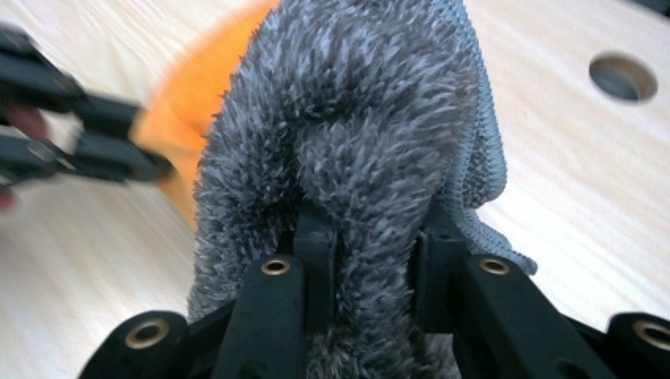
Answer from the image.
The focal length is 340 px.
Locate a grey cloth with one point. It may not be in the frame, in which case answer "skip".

(356, 119)

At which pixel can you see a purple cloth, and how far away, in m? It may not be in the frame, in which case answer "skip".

skip

